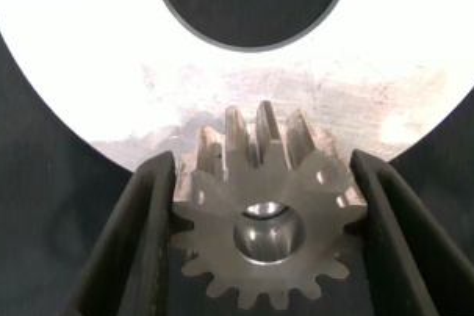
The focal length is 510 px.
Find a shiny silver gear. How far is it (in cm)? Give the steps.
Location: (266, 199)
Opposite edges: (177, 188), (344, 225)
Apparent span = √((344 - 177)² + (225 - 188)²) = 171 px
Actual span ≈ 3.6 cm
Depth = focal length · actual span / apparent span = 510 · 3.6 / 171 = 10.7 cm
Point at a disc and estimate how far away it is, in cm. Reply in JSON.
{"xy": [135, 80], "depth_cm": 14.4}
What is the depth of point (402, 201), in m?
0.103
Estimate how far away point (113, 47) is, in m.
0.140
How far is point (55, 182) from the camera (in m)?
0.166
